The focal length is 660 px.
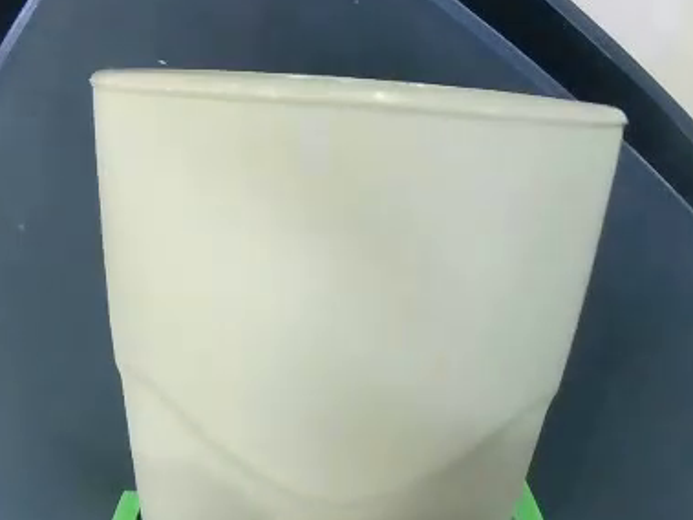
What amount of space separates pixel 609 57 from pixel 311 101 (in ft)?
0.343

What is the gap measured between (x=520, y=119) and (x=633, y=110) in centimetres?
9.8

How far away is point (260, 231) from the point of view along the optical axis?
0.071 m

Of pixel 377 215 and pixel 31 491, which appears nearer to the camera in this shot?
pixel 377 215

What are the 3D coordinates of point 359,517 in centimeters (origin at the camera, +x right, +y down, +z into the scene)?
(0.2, 3.5, 8.6)

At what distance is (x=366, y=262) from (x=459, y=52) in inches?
3.74

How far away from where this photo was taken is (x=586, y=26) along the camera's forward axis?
140 mm

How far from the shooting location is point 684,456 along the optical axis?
0.598 feet

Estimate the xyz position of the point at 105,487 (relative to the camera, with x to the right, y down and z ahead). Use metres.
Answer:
(-0.066, 0.063, 0.166)

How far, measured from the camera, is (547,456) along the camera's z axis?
0.582 feet

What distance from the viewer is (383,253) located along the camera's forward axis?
0.071m

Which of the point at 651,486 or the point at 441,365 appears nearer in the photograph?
the point at 441,365

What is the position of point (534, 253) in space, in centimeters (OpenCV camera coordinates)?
(2.2, -0.1, 7.6)

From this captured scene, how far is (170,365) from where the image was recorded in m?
0.083

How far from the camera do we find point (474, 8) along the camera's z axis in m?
0.146

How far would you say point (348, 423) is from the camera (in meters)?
0.080

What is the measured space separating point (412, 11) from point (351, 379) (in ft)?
0.329

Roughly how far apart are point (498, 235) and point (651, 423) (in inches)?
5.43

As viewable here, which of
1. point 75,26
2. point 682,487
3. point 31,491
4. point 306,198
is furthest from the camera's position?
point 682,487

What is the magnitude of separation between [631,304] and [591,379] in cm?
2.3

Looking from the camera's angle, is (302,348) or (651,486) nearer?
(302,348)

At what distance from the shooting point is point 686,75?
15.2 cm

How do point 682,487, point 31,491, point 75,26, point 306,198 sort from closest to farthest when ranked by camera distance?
point 306,198 → point 75,26 → point 31,491 → point 682,487
